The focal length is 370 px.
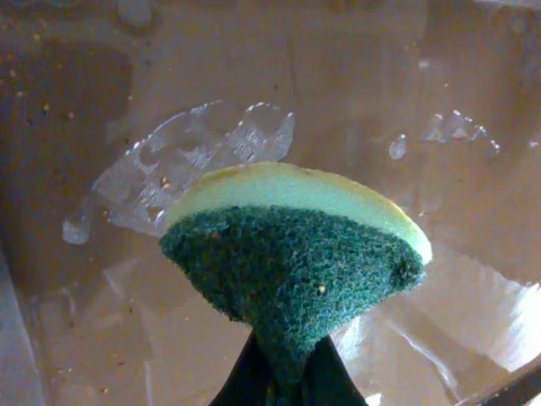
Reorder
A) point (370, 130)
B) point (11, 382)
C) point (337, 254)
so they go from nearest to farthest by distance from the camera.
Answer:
point (337, 254)
point (11, 382)
point (370, 130)

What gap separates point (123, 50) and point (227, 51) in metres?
0.032

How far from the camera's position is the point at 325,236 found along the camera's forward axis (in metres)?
0.074

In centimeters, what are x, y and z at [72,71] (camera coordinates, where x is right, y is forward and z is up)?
(-5.6, 10.6, 3.7)

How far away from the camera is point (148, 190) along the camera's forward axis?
4.84 inches

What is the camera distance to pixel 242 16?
0.397ft

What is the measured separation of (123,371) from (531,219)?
0.828 ft

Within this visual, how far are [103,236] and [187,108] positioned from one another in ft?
0.162

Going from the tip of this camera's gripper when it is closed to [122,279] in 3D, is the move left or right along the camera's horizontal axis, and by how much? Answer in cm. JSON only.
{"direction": "left", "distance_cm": 5.5}

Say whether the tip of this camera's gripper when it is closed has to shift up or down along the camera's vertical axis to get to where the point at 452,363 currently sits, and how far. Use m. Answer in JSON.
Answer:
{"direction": "down", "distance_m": 0.073}

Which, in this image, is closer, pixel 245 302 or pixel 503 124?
pixel 245 302

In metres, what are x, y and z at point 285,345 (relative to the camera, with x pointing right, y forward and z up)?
(0.003, 0.074, -0.029)

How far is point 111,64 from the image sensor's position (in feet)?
0.359

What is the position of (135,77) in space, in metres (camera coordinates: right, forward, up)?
(-0.040, 0.113, 0.038)

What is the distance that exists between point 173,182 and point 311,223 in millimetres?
67

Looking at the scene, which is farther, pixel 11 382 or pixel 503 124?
pixel 503 124

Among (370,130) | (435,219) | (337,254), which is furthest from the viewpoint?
(435,219)

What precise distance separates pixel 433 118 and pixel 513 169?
0.080m

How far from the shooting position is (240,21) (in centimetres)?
12.1

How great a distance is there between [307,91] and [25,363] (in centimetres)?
13.2

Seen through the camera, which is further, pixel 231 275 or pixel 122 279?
pixel 122 279

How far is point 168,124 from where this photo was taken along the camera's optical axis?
4.74 inches

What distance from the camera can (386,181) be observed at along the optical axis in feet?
0.546

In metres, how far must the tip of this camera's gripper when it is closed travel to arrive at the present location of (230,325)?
0.063

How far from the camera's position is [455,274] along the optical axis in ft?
0.689

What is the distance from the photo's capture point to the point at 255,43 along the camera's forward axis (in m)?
0.125

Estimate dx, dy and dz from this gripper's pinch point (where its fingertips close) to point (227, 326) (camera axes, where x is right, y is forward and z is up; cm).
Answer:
(-2.3, 5.6, -1.7)
